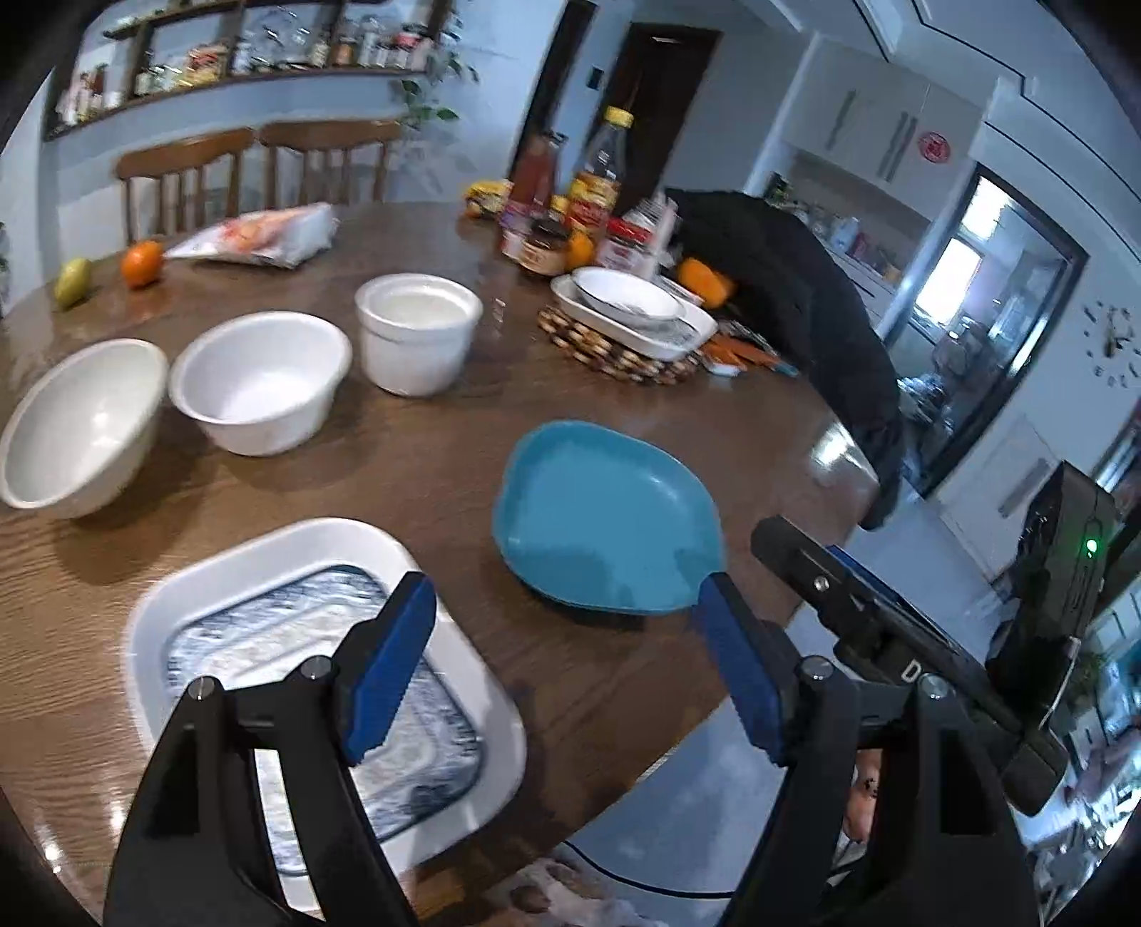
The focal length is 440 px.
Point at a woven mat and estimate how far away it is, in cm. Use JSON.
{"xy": [614, 356], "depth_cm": 38.1}
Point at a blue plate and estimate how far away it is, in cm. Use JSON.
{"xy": [607, 513], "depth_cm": 26.6}
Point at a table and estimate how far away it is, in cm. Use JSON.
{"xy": [642, 399], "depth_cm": 38.2}
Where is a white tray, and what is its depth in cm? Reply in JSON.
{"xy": [215, 570], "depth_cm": 14.4}
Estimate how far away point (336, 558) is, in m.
0.183
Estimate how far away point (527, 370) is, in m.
0.362
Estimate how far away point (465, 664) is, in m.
0.170
